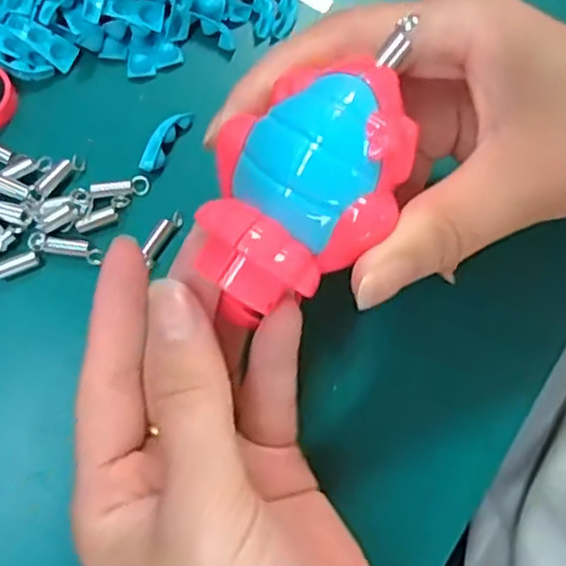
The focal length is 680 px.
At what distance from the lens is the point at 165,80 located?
26.9 centimetres

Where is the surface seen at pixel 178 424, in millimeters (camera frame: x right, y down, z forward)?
(-26, 35, 170)

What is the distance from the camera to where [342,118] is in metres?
0.17

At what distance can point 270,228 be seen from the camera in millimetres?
170

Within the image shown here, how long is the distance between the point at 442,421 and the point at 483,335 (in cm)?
3.3

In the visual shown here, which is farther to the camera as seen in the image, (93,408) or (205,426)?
(93,408)

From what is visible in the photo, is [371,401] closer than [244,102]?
No

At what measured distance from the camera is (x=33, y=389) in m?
0.27

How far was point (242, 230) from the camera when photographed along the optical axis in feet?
0.55

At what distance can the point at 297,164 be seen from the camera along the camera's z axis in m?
0.17

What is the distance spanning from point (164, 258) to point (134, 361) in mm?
67

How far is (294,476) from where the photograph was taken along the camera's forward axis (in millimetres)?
206

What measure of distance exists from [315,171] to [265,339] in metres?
0.05

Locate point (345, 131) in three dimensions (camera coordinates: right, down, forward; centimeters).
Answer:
(1.5, -3.7, 16.4)

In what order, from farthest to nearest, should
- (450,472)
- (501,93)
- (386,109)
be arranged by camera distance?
(450,472), (501,93), (386,109)

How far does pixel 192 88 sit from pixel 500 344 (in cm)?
15.1

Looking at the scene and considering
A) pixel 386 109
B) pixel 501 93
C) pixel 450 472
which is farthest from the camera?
pixel 450 472

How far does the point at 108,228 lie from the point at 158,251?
22mm

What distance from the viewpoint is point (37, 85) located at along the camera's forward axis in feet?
0.86

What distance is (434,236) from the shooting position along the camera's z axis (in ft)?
0.57

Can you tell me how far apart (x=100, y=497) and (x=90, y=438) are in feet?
0.05

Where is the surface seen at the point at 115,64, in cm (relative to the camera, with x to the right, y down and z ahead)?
(-6.8, -8.9, 26.8)

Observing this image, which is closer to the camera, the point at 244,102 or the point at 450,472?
the point at 244,102
